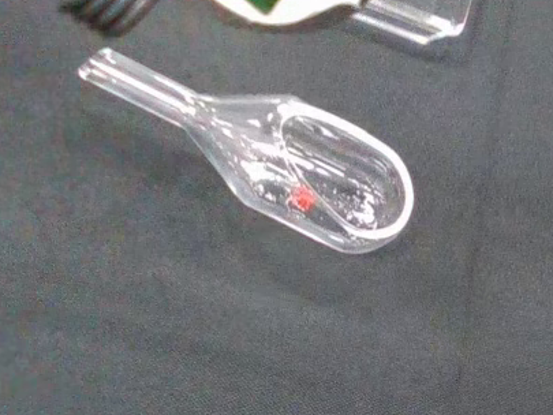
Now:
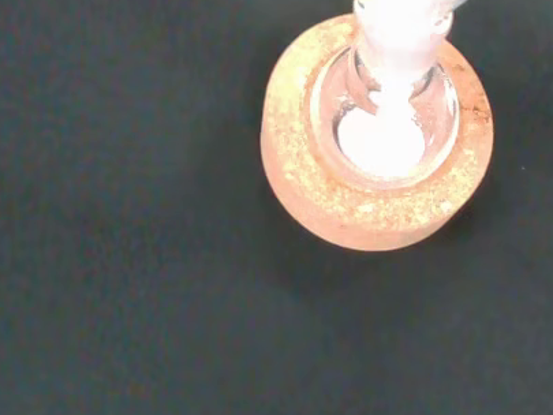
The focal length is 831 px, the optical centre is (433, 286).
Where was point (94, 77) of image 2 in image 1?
out of view
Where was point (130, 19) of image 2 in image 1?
out of view
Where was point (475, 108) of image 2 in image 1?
out of view
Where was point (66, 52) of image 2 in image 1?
out of view
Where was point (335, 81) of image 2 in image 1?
out of view
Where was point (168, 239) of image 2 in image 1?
out of view
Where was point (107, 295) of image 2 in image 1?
out of view
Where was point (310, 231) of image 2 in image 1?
out of view
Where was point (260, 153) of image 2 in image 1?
out of view
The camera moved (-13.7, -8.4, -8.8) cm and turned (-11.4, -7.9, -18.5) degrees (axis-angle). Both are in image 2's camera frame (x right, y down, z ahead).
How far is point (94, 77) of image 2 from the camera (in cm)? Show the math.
Match in image 1: out of view, so can't triangulate
Depth by eye ≈ 28.8 cm
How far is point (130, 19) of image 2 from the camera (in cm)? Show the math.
Match in image 1: out of view, so can't triangulate
Depth by eye ≈ 29.5 cm
